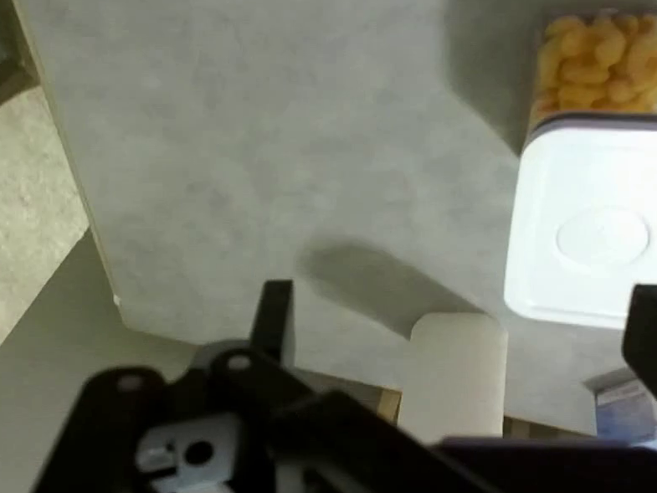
Between the round button at (x=603, y=237) and the spot at pixel (x=282, y=148), the distance is thirty-two centimetres.
The image puts the round button at (x=603, y=237) at a depth of thirty-six centimetres.
The distance from the camera to the spot at pixel (x=497, y=264) is sixty-three centimetres.
The distance between the lens and the spot at pixel (x=282, y=148) is fifty-nine centimetres.
The spot at pixel (x=530, y=279) is at a depth of forty-one centimetres.
